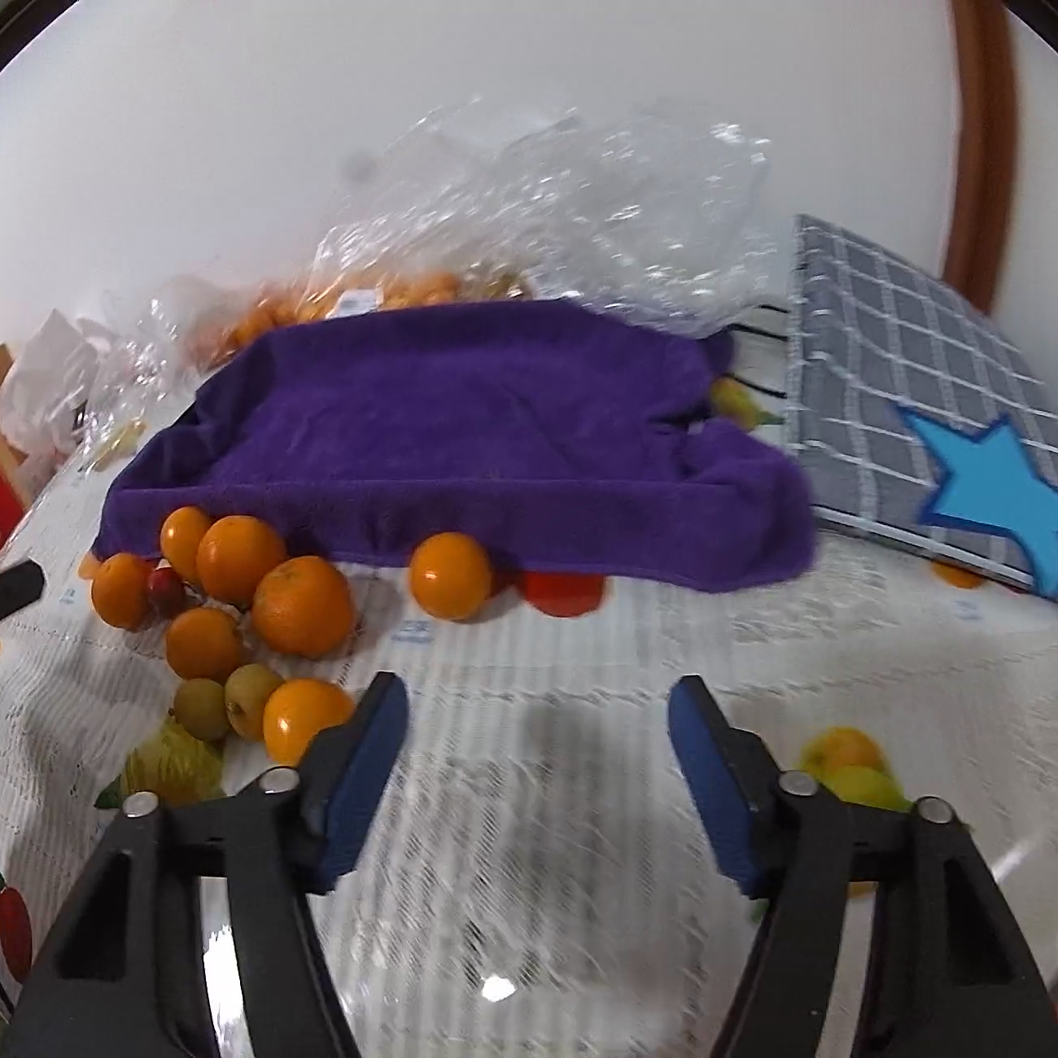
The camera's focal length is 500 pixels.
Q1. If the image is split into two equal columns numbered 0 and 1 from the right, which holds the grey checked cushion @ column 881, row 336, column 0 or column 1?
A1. column 0

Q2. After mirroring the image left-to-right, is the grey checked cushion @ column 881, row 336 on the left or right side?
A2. left

